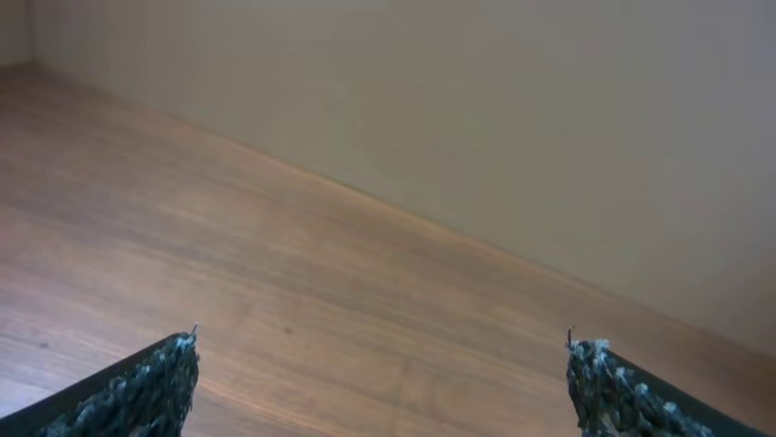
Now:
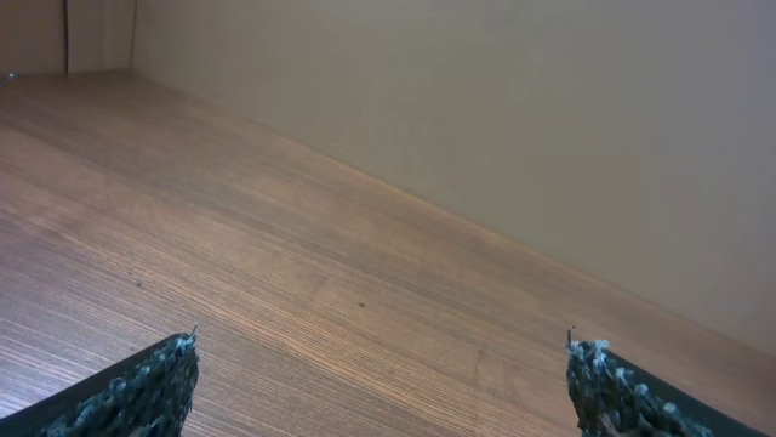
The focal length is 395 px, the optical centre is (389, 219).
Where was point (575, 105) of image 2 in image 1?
[508, 100]
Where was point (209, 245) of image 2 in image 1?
[125, 285]
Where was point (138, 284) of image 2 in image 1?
[44, 345]
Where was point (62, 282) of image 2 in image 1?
out of view
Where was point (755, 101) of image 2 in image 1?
[678, 97]
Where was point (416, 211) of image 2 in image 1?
[355, 210]
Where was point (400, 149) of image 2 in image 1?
[337, 145]
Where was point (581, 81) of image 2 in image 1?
[514, 77]
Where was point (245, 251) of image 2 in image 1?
[165, 287]
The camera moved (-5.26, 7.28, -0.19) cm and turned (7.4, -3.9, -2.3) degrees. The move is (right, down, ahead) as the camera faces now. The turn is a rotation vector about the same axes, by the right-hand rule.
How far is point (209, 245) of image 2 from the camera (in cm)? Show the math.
Match in image 1: (125, 285)
Lens distortion: small
With the camera's turn undone = (125, 285) rotated by (-7.4, 3.9, 2.3) degrees = (152, 325)
Shift in y = 325 - 245 = 80 px
Pixels from centre = 325 - 219 = 106 px
Depth = (focal length * move down - pixels from centre * move ahead) / shift = (395 * 7.28 - 106 * (-0.19)) / 80 = (2875.6 - (-20.14)) / 80 = 2895.74 / 80 = 36.2 cm
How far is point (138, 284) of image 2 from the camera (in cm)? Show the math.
Match in image 1: (44, 345)
Lens distortion: small
With the camera's turn undone = (44, 345) rotated by (-7.4, 3.9, 2.3) degrees = (69, 381)
Shift in y = 381 - 284 = 97 px
Pixels from centre = 381 - 219 = 162 px
Depth = (focal length * move down - pixels from centre * move ahead) / shift = (395 * 7.28 - 162 * (-0.19)) / 97 = (2875.6 - (-30.78)) / 97 = 2906.38 / 97 = 30.0 cm
